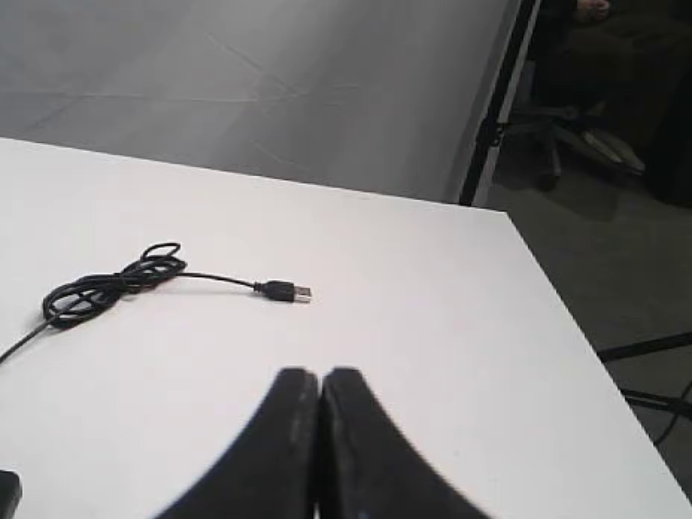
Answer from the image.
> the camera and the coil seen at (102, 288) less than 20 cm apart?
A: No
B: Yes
A: No
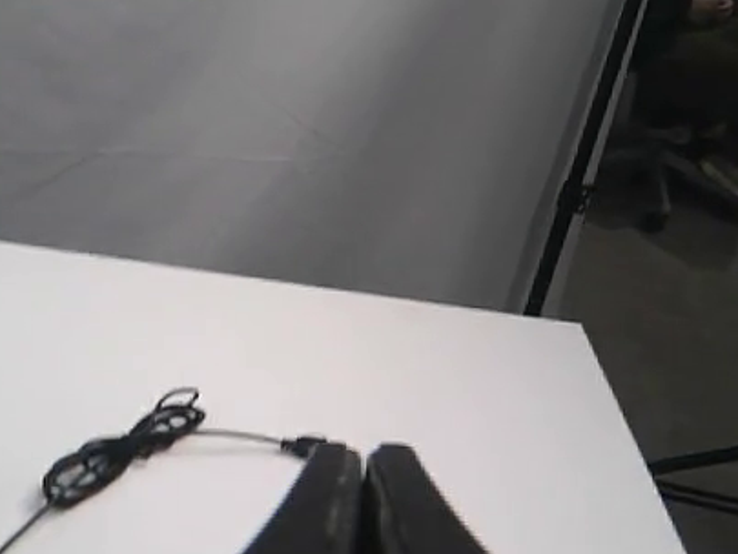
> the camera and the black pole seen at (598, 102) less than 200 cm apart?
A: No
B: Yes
B: Yes
